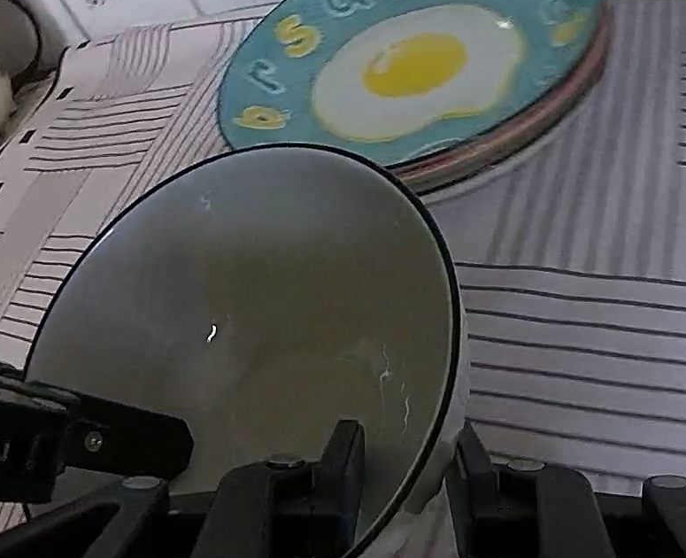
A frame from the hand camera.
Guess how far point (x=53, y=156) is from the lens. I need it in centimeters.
Looks like 48.2cm.
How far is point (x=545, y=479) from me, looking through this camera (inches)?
The camera is 3.5in from point (x=545, y=479).
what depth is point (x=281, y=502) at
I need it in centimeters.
The depth is 9.4cm.
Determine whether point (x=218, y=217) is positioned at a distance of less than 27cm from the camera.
Yes.
